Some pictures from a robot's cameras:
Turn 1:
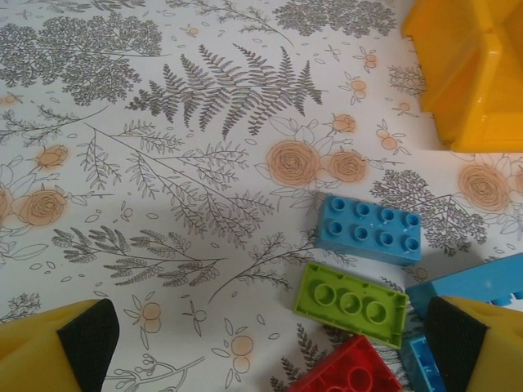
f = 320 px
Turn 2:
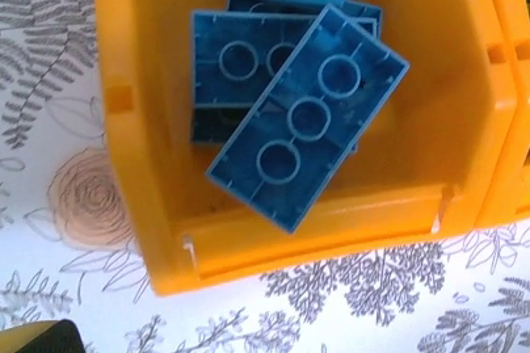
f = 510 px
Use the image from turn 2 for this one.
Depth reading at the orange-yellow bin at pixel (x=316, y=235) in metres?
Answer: 0.179
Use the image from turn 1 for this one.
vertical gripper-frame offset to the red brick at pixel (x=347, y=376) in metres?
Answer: down 0.083
